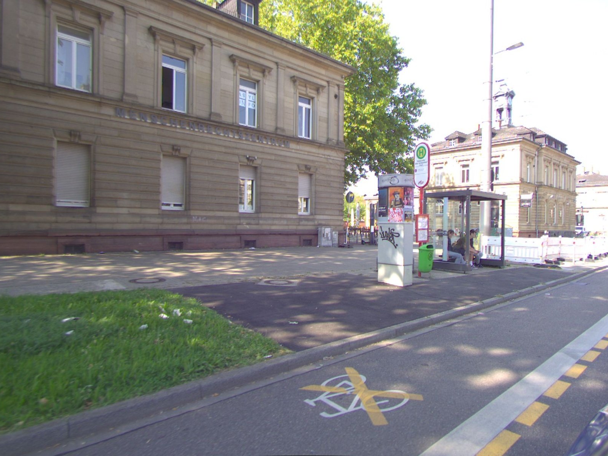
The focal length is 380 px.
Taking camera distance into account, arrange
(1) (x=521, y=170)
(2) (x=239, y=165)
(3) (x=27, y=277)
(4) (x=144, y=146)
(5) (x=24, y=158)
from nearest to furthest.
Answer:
(3) (x=27, y=277) < (5) (x=24, y=158) < (4) (x=144, y=146) < (2) (x=239, y=165) < (1) (x=521, y=170)

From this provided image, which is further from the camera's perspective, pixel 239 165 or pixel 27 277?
pixel 239 165

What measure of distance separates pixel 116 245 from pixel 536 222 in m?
43.2

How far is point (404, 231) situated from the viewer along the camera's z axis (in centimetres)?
869

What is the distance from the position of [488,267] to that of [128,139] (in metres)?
13.5

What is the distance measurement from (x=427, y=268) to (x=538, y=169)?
133 feet

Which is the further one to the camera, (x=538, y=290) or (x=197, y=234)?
(x=197, y=234)

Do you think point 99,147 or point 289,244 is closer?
point 99,147

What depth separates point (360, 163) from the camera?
33462 mm

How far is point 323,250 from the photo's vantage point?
17.1m

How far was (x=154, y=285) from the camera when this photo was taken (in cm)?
787

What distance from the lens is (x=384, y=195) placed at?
1105 centimetres

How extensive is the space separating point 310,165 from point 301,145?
1.06m

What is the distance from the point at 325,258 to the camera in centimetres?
1374

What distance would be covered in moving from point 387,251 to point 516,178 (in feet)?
121

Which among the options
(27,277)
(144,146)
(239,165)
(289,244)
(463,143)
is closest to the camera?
(27,277)

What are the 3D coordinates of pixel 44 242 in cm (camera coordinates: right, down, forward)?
(-838, 45, 1229)

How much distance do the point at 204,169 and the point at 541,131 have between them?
140 ft

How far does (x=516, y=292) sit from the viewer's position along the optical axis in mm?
8405

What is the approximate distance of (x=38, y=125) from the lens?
12.2 metres

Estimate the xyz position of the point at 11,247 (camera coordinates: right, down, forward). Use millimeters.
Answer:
(-9010, 588, 11766)

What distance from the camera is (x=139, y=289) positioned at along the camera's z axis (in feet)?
23.6

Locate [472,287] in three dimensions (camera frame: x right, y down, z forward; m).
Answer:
(3.87, 1.31, 8.65)
